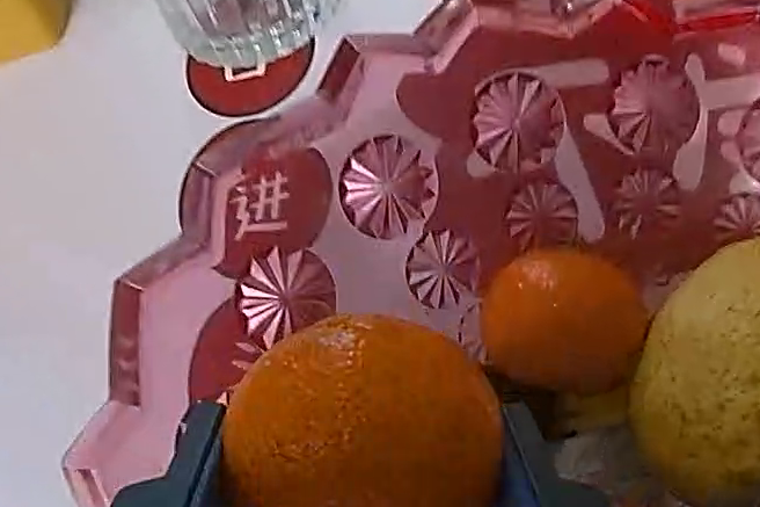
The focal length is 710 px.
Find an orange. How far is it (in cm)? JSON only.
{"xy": [364, 429], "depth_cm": 9.9}
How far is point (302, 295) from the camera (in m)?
0.194
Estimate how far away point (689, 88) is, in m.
0.193
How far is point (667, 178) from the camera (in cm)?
20.2
